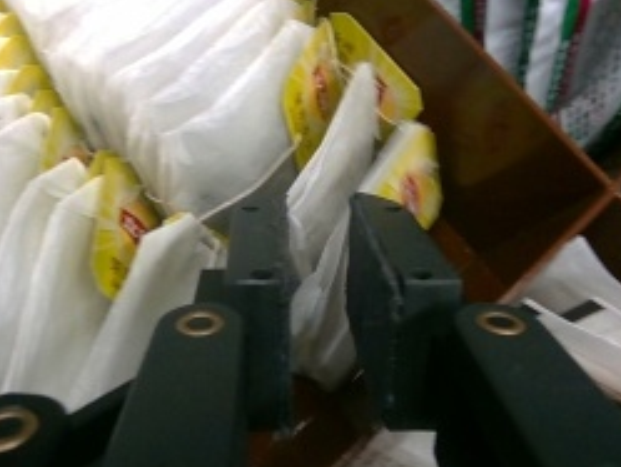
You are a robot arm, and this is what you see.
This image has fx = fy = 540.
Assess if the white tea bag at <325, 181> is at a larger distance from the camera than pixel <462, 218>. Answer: no
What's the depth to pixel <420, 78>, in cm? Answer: 12.5
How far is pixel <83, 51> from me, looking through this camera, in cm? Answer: 10.4
